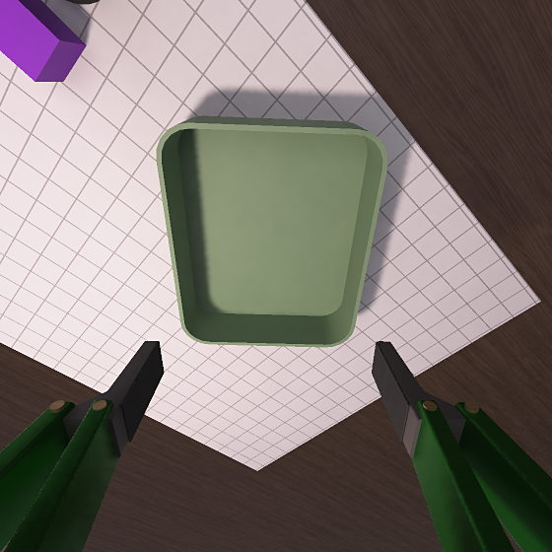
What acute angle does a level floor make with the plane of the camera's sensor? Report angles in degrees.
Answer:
31
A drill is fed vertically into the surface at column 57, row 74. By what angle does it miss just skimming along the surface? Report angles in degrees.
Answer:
0
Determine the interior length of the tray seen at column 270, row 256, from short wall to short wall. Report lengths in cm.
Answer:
27.7
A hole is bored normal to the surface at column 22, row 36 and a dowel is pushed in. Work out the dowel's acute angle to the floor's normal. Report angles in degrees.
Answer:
0
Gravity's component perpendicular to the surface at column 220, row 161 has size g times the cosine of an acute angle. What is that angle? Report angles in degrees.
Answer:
0
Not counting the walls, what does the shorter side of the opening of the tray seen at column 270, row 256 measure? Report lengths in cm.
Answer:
22.8
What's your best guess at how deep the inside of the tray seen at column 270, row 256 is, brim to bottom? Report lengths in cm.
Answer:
6.6
